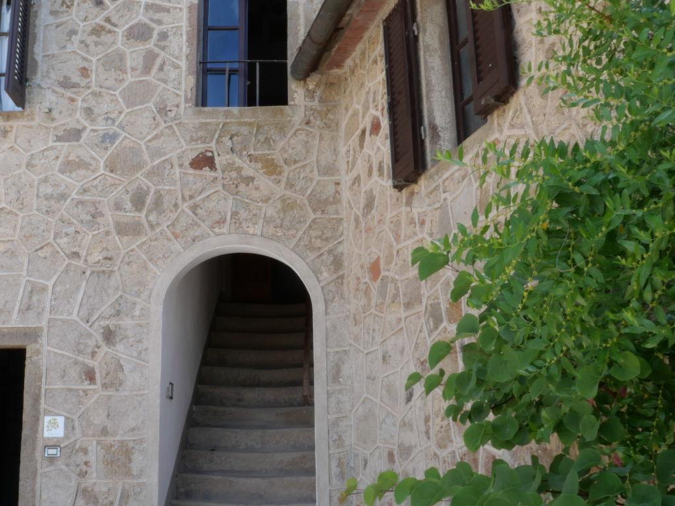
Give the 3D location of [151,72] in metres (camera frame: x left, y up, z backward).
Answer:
(1.40, 1.36, -6.61)

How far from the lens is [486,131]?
4193 mm

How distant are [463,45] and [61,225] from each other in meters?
3.19

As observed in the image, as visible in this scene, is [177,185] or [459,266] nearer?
[459,266]

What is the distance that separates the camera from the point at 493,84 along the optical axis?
3.92 m

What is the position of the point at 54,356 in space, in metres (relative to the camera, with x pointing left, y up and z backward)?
(1.96, -0.72, -6.11)

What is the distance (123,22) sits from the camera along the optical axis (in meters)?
6.67

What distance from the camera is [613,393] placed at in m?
2.01

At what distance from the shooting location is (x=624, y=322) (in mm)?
1703

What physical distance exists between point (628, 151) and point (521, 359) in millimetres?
436

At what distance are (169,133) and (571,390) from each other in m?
5.13

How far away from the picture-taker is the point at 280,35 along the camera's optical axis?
9.70 m

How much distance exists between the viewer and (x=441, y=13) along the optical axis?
497cm

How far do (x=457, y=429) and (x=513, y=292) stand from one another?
8.82ft

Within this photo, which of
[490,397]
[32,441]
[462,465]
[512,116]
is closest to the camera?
[462,465]

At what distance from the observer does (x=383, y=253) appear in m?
5.61

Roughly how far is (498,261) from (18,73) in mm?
5325

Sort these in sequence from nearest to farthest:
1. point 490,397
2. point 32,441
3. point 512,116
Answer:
point 490,397, point 512,116, point 32,441

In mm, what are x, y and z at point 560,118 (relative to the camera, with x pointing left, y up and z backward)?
(-826, 509, -3530)

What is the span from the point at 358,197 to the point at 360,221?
0.17 m

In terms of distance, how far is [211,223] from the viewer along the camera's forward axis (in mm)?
6426

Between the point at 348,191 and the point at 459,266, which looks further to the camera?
the point at 348,191

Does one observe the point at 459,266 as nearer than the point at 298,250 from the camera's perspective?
Yes
